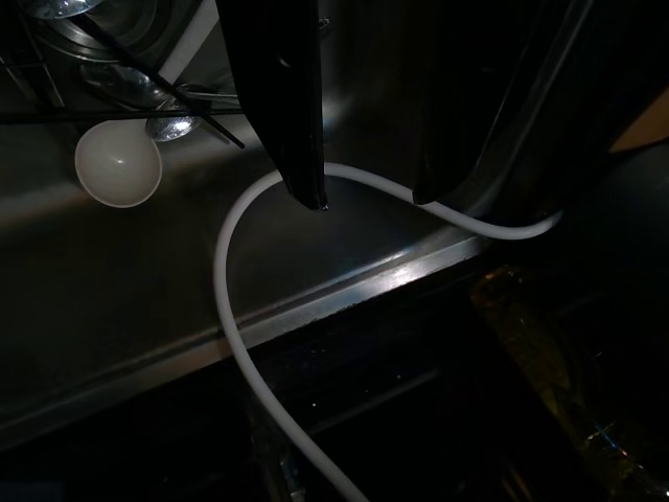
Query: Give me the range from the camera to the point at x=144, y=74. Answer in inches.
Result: 13.2 inches
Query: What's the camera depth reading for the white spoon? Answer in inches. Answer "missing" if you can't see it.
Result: 14.4 inches
